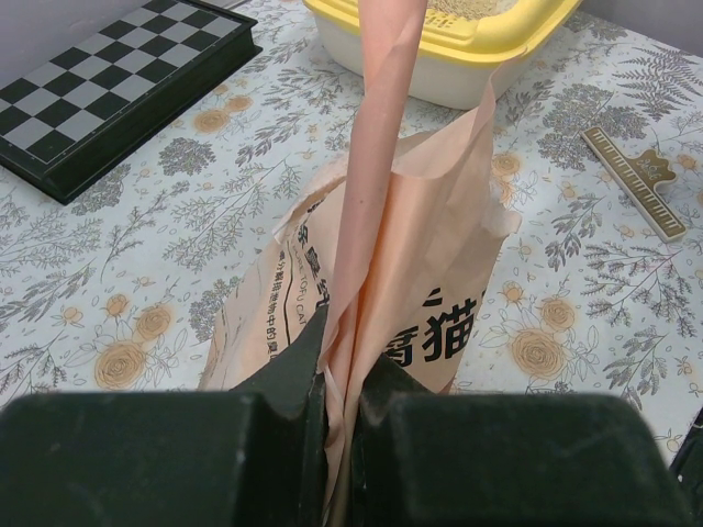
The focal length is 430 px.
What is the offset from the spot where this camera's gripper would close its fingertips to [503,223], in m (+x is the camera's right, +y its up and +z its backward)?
(0.063, 0.035, -0.015)

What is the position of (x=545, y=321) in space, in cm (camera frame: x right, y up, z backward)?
(16.5, -4.4, -34.9)

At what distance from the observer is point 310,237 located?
0.538ft

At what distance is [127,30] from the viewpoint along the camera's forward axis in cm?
52.6

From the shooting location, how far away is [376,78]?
0.261 ft

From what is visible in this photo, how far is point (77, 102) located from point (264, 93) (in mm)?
200

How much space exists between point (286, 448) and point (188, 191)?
1.379 feet

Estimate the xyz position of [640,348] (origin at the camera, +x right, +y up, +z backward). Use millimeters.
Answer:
(234, -64, -335)

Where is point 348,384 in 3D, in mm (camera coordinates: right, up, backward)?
(1, -24, -89)

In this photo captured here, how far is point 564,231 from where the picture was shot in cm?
39.7

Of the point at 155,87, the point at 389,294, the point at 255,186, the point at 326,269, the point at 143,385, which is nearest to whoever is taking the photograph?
the point at 389,294

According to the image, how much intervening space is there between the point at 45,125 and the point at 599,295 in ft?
1.81

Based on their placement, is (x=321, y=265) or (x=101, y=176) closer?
(x=321, y=265)

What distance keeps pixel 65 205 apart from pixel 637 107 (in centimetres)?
63.0

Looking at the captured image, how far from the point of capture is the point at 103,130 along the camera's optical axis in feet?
1.41

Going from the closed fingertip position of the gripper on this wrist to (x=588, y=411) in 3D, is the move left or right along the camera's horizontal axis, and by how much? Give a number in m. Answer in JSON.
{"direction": "right", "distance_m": 0.020}

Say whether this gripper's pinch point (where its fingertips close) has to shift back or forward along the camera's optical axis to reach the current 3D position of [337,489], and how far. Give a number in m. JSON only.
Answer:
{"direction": "back", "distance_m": 0.063}

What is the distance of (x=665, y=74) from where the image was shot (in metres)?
0.52

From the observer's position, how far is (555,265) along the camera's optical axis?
1.236ft

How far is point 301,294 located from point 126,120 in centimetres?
38.7

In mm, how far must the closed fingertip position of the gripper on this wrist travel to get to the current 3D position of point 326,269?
18

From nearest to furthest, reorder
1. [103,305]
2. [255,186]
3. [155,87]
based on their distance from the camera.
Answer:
[103,305], [255,186], [155,87]

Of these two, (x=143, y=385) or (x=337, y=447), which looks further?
(x=143, y=385)

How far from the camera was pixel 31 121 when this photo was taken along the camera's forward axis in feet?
1.44

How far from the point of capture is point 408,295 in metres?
0.09

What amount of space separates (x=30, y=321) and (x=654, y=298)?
525 mm

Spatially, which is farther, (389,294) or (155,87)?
(155,87)
